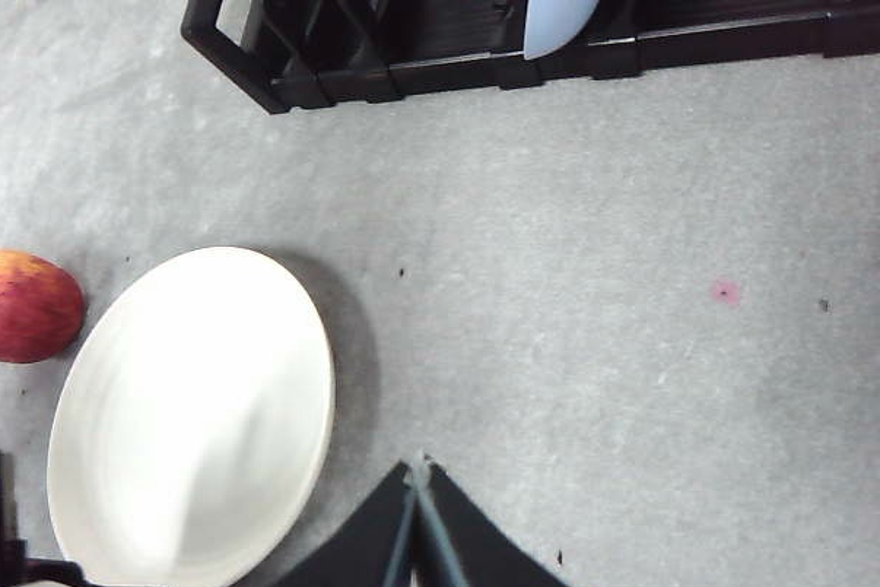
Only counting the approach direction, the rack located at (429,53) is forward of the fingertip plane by 298 millimeters.
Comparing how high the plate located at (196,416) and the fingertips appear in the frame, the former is higher.
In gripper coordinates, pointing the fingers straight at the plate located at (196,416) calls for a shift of 136 millimeters to the left and 108 millimeters down.
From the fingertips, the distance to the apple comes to 383 millimeters.
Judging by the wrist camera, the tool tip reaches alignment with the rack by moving up.
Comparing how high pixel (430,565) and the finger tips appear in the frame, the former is lower.
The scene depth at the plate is 392 millimeters.
